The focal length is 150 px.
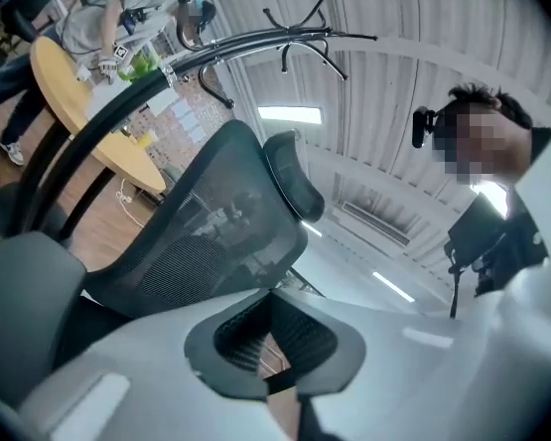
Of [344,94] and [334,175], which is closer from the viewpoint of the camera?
[344,94]

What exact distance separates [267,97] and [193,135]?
1446 mm

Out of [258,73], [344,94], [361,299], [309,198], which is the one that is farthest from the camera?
[361,299]

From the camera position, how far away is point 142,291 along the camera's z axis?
221 mm

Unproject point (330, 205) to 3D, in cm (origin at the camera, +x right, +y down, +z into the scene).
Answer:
(111.7, -30.7, 297.1)

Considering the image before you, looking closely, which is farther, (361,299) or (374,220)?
(361,299)

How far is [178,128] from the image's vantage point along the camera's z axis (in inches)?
75.26

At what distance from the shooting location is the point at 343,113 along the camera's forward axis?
1.658 meters

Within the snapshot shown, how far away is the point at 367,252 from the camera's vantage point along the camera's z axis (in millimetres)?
3129

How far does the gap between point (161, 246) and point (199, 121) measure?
2772 mm

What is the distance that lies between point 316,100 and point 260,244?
2.307m

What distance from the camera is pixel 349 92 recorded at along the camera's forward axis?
138.1 centimetres

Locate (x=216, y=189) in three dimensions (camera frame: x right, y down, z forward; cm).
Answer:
(-12.9, -6.9, 31.1)

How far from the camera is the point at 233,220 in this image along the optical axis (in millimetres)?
361

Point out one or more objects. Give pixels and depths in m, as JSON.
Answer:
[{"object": "backrest", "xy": [202, 232], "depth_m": 0.302}]

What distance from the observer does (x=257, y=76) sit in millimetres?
1854

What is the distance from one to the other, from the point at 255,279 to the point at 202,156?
1.211 feet

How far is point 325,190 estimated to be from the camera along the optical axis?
3033 millimetres
